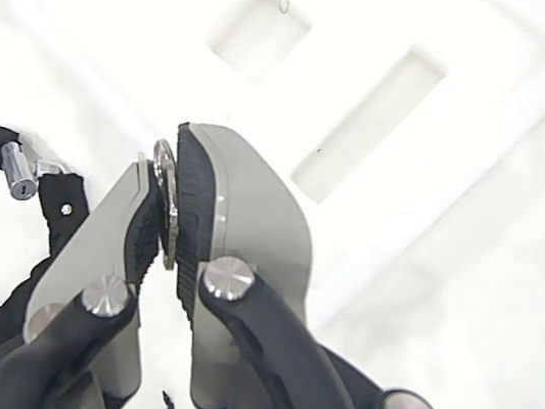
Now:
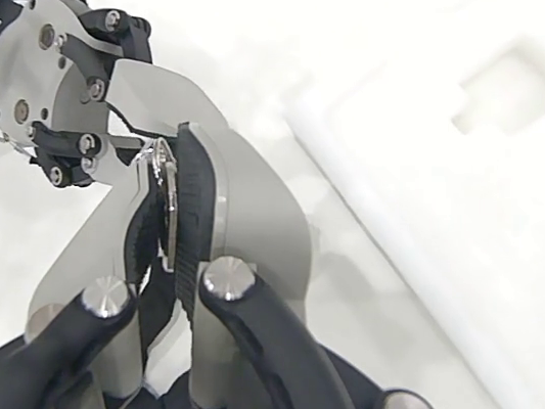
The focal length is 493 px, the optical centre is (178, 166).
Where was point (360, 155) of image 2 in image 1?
[63, 25]
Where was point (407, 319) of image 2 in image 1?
[137, 157]
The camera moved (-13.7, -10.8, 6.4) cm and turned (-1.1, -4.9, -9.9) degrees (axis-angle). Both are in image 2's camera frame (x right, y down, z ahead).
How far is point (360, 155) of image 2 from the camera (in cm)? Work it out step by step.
Match in image 1: (63, 25)
Lens distortion: small
With the camera's turn undone = (63, 25) rotated by (1.1, 4.9, 9.9) degrees = (132, 3)
Disparity in x = 132 - 360 = -228 px
Pixels from centre = 132 - 178 = -46 px
Depth = (focal length * move right - pixels from centre * move ahead) / disparity = (493 * (-13.7) - (-46) * 6.4) / (-228) = (-6754.1 - (-294.4)) / (-228) = -6459.7 / (-228) = 28.3 cm
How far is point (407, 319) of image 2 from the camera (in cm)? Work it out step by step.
Match in image 1: (137, 157)
Lens distortion: too large to triangulate
Depth by eye: about 29.0 cm
